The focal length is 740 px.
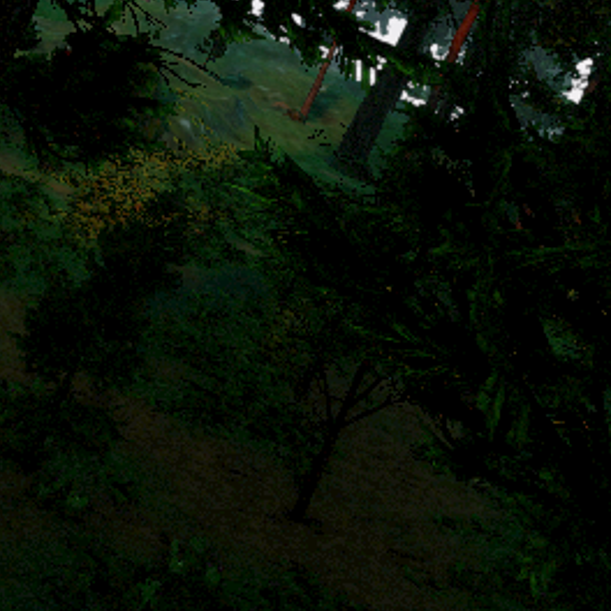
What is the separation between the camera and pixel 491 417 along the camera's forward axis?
1911 millimetres

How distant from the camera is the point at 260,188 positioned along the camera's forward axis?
3.28 meters

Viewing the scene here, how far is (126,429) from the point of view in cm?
1286

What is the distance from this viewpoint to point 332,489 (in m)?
14.1

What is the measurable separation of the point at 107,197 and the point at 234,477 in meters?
14.7

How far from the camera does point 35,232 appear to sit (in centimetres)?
1943

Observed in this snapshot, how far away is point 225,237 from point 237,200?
5.84 metres

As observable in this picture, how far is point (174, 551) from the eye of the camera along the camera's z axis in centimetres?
941

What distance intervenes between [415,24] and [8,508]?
37278mm

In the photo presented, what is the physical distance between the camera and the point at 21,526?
904 cm

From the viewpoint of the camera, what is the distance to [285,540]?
11780mm

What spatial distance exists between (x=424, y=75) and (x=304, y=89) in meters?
56.0

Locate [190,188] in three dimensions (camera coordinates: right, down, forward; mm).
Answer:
(-4696, -4824, 29331)

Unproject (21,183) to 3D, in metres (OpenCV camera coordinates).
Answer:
(-9.00, -3.87, 22.31)

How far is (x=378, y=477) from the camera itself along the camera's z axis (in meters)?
15.5

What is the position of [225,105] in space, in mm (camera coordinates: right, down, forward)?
(-4674, -11704, 41452)
